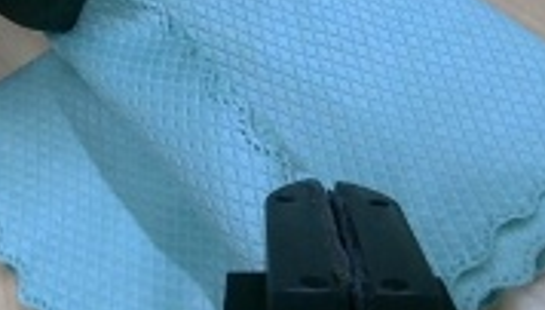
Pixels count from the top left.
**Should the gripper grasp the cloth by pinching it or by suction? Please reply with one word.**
Pinching

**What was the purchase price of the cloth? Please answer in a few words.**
The photo cannot show this.

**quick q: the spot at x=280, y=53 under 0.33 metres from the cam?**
yes

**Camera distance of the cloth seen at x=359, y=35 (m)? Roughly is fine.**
0.16

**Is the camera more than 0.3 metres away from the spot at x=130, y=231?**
no

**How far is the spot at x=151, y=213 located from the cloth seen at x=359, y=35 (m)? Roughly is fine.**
0.06

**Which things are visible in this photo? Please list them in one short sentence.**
A light blue textured cloth with scalloped edges, a black gripper, a dark object at the upper left corner and a light brown surface are visible.

